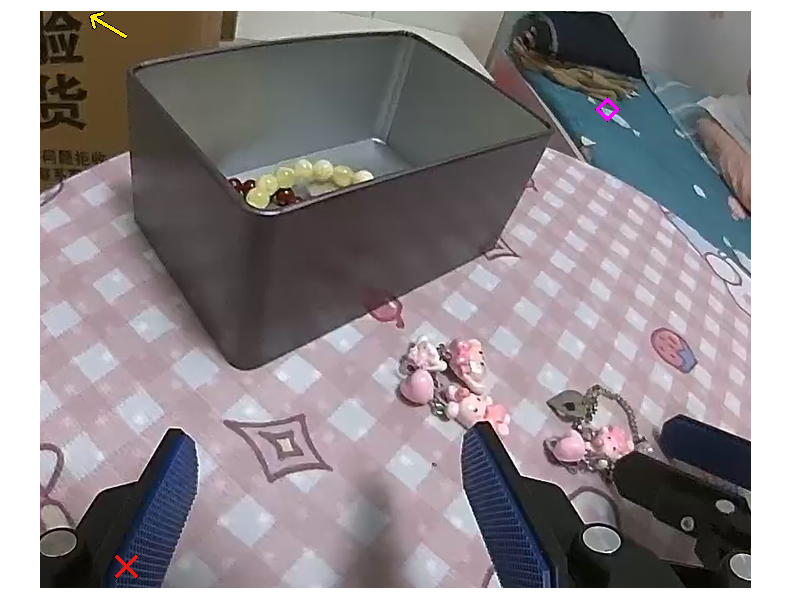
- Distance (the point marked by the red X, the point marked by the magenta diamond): 148.6 cm
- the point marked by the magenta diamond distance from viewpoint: 129.1 cm
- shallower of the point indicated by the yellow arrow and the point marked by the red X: the point marked by the red X
